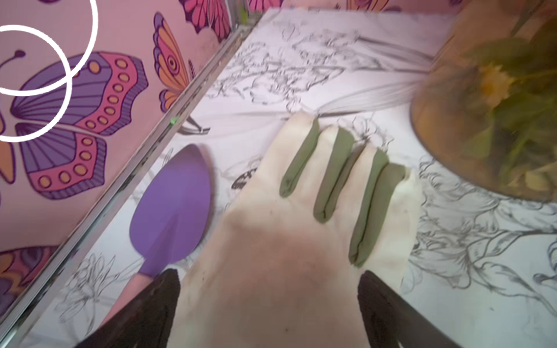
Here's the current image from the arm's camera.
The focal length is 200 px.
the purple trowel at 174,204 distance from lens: 6.8 inches
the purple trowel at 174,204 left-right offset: 3.3 inches left
